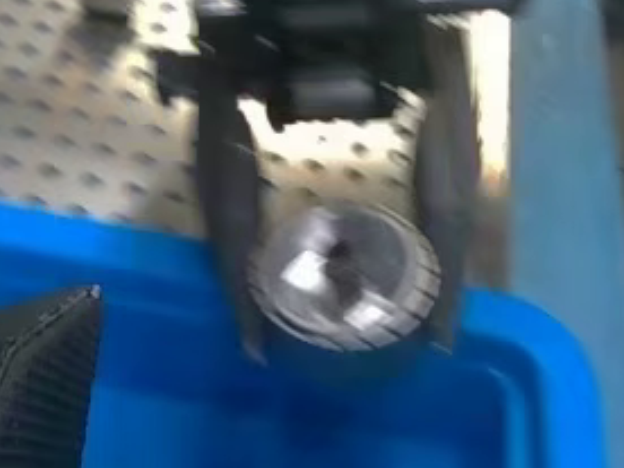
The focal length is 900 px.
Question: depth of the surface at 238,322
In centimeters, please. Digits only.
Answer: 18.9

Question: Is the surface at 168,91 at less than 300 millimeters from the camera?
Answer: Yes.

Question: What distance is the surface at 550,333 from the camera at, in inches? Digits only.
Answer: 8.5

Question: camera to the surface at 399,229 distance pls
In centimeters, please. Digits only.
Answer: 18.8

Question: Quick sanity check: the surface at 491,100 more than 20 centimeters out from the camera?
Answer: Yes.

